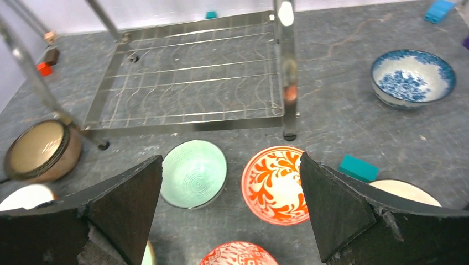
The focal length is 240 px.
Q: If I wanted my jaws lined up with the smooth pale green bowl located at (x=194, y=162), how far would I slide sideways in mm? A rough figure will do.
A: Close to 64 mm left.
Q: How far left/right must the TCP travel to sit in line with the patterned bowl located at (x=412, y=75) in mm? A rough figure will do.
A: Should be 323 mm right.
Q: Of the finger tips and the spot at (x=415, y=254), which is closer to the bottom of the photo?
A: The spot at (x=415, y=254) is nearer the bottom of the photo than the finger tips.
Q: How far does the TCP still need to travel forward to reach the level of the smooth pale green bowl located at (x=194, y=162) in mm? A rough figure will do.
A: 136 mm more.
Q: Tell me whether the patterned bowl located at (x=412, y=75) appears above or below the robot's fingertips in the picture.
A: The patterned bowl located at (x=412, y=75) appears above the robot's fingertips in the picture.
